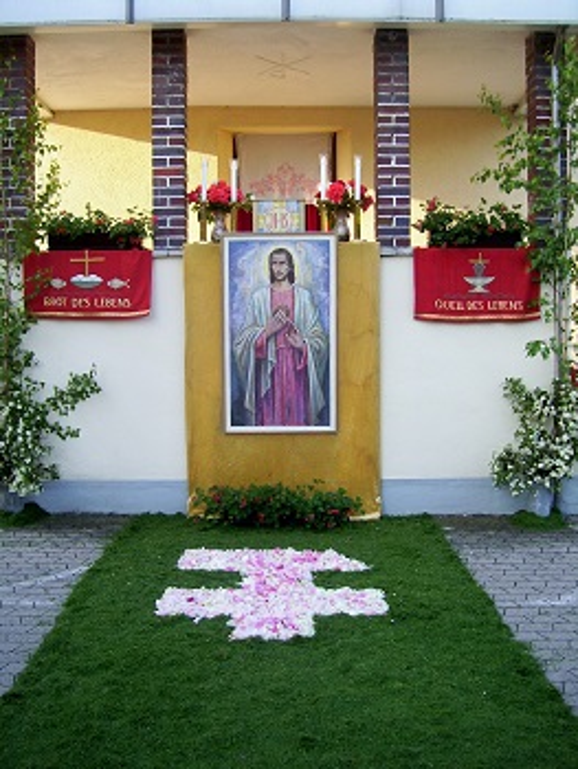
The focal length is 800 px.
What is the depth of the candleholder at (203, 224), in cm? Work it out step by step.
Edge pixels: (201, 207), (203, 242)
Real size ≈ 27.6 cm
Apparent size = √((203 − 201)² + (242 − 207)²) = 35 px
Distance = focal length × real size / apparent size = 800 × 27.6 / 35 = 630.9 cm
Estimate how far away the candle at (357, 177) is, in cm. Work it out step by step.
Edge pixels: (357, 155), (357, 200)
Real size ≈ 36.3 cm
Apparent size = 200 − 155 = 45 px
Distance = focal length × real size / apparent size = 800 × 36.3 / 45 = 645.3 cm
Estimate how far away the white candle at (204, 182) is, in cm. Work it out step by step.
Edge pixels: (204, 157), (203, 202)
Real size ≈ 35.9 cm
Apparent size = √((204 − 203)² + (202 − 157)²) = 45 px
Distance = focal length × real size / apparent size = 800 × 35.9 / 45 = 638.2 cm
